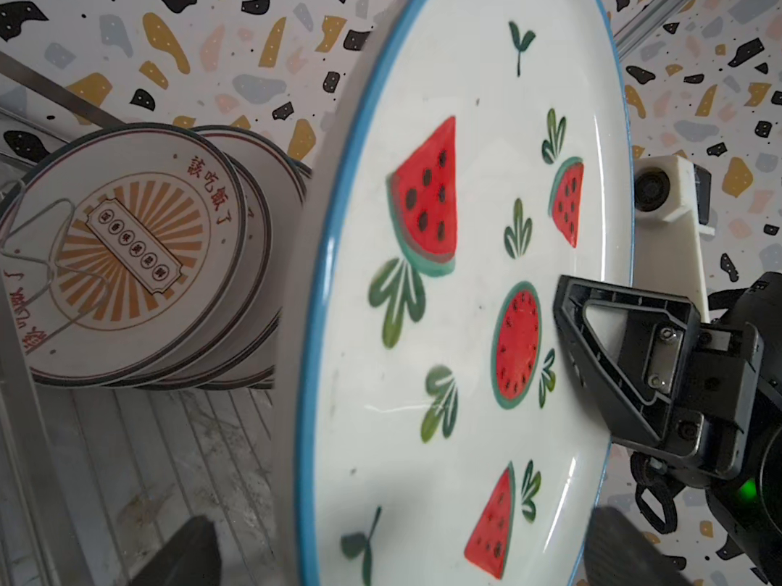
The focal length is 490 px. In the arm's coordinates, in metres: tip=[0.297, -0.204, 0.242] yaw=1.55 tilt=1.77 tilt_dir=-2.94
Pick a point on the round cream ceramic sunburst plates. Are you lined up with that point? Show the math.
Round cream ceramic sunburst plates: at (136, 259)
Where the gripper would land if lowered vertically: (361, 572)
Error right in the image ≈ -0.128 m
Error up in the image ≈ 0.234 m
Image right, in the arm's axes = (cos(yaw), sin(yaw)) = (cos(1.55), sin(1.55)) = (0.021, 1.000)
Image up, in the arm's axes = (-sin(yaw), cos(yaw)) = (-1.000, 0.021)
Move = error right × image right + error up × image up = -0.128 × (0.021, 1.000) + 0.234 × (-1.000, 0.021) = (-0.237, -0.123) m
Goal = tip + move = (0.297, -0.204) + (-0.237, -0.123) = (0.060, -0.327) m
Length of the move = √((-0.237)² + (-0.123)²) = 0.267 m
Lined up (within 0.02 m)? 0.267 ≥ 0.02, so no
